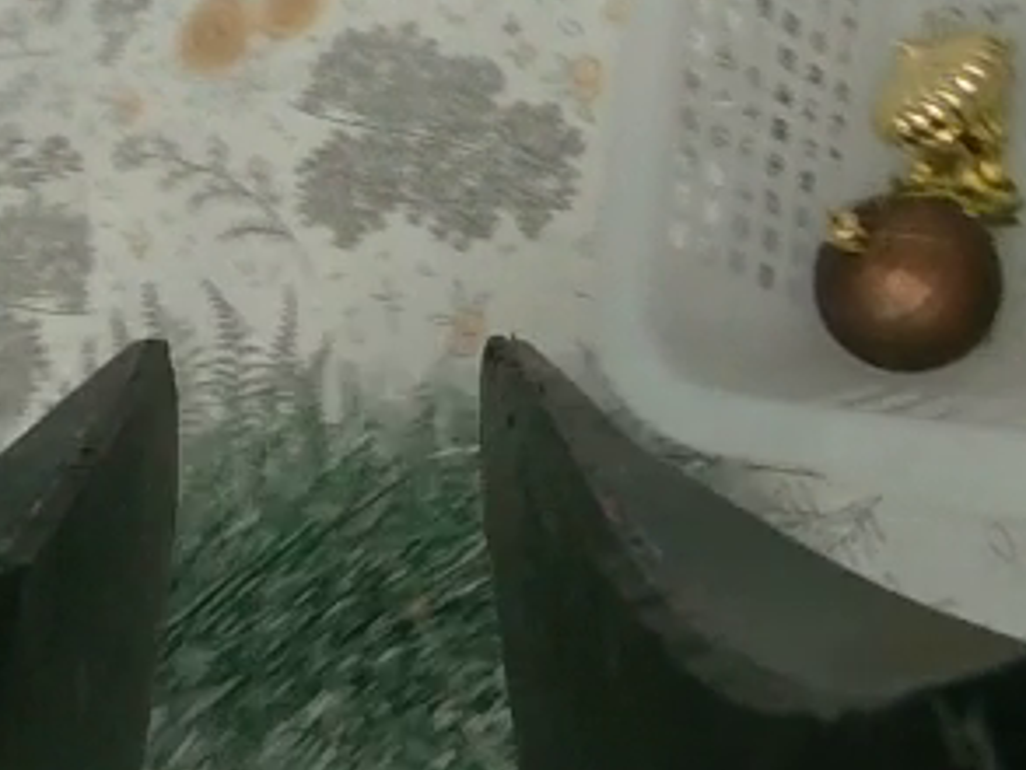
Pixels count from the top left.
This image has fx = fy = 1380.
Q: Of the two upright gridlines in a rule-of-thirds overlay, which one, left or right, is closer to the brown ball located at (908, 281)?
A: right
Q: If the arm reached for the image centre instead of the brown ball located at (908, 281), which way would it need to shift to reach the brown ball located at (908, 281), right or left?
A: right
